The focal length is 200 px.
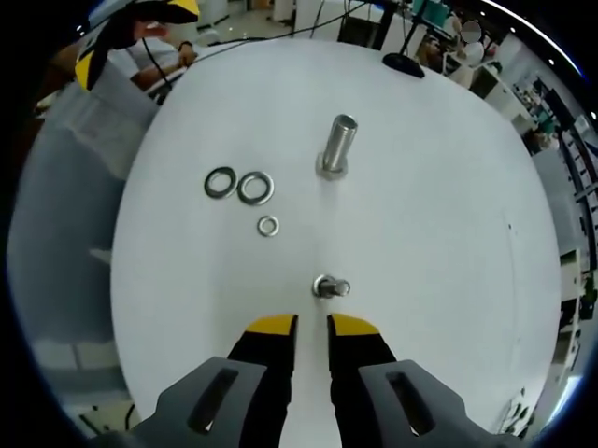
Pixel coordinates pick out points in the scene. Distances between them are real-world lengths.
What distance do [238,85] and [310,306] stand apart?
303 millimetres

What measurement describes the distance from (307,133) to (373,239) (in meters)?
0.13

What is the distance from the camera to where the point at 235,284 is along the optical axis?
0.15 metres

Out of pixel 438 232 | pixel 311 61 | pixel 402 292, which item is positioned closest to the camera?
pixel 402 292

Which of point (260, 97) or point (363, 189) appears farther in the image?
point (260, 97)

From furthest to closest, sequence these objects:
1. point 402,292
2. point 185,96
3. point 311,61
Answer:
point 311,61 → point 185,96 → point 402,292

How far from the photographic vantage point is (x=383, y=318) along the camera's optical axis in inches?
6.03

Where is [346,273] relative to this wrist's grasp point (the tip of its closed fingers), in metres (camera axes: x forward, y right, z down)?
(0.037, 0.030, -0.024)

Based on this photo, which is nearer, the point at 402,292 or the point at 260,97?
the point at 402,292

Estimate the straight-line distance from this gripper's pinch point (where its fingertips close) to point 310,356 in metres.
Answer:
0.05

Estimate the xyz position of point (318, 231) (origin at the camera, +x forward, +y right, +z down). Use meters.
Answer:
(0.171, 0.010, 0.003)

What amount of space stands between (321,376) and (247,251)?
12.7 cm

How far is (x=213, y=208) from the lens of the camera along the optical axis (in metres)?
0.17

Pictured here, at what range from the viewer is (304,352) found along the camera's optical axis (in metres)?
0.14

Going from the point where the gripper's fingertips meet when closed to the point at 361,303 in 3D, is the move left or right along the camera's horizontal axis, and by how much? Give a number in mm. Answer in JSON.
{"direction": "right", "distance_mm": 43}

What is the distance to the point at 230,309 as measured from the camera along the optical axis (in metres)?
0.14

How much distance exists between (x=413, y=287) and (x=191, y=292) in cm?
20.3

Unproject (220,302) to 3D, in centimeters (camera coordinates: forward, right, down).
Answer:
(14.5, -7.1, 6.2)

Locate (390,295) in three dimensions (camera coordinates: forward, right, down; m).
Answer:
(0.160, 0.075, 0.061)

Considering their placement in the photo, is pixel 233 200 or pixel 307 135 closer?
pixel 233 200

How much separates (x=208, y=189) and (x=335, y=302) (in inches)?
6.10

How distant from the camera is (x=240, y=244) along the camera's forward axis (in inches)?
6.36

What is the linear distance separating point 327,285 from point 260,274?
0.182 ft

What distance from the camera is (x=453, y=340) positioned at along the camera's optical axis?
0.489 ft

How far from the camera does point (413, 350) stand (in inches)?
5.72

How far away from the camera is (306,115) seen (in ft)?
0.69

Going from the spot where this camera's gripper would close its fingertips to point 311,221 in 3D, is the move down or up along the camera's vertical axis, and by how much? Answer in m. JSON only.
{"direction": "up", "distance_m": 0.067}
